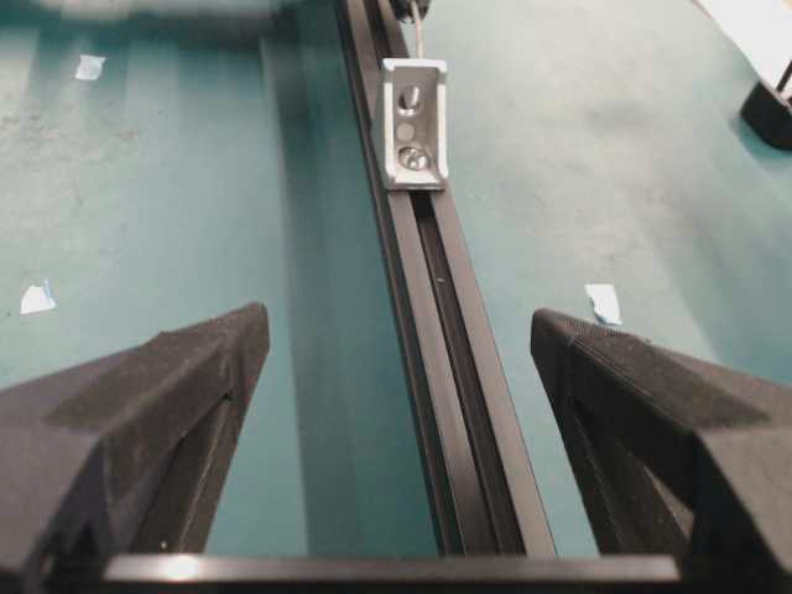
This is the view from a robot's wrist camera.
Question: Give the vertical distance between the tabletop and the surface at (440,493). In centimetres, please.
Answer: 2.7 centimeters.

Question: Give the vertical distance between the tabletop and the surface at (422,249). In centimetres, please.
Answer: 3.4 centimeters.

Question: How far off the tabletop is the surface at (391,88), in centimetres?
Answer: 5.6 centimeters.

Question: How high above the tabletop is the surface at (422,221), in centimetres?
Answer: 3.1 centimeters.

